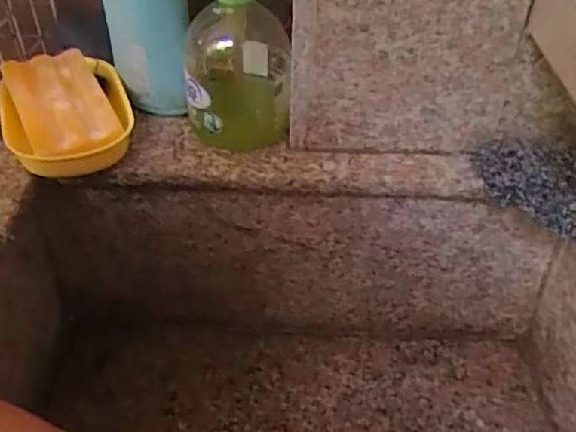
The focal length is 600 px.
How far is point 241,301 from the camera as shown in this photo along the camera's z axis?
59.9 cm

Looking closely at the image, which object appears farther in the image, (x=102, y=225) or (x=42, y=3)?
(x=42, y=3)

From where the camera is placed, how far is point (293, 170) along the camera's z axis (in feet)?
1.590

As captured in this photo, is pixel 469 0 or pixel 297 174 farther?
pixel 297 174

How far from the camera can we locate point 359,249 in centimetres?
54.8

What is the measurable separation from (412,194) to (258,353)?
231 mm

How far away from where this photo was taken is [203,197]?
51.4 centimetres

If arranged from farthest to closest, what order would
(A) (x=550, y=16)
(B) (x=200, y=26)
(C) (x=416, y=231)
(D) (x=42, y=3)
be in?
(D) (x=42, y=3)
(C) (x=416, y=231)
(B) (x=200, y=26)
(A) (x=550, y=16)

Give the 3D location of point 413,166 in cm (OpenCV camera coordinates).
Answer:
(10.4, -4.1, 49.3)

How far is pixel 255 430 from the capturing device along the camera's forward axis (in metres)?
0.550

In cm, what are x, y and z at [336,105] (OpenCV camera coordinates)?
(3.9, -8.9, 47.8)

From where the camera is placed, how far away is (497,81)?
0.469 m

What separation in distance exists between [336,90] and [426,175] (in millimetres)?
99

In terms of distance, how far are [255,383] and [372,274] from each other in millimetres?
153

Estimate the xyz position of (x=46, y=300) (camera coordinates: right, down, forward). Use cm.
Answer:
(-22.6, 7.9, 57.1)

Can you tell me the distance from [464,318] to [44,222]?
41.4 centimetres

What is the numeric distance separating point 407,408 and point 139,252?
28.9 centimetres

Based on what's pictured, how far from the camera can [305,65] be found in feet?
1.483

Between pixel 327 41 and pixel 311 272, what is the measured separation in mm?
223

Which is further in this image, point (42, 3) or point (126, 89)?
point (42, 3)

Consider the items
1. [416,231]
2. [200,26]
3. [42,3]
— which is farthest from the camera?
[42,3]

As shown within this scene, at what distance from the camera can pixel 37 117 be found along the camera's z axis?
46.7cm

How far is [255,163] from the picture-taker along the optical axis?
19.08 inches
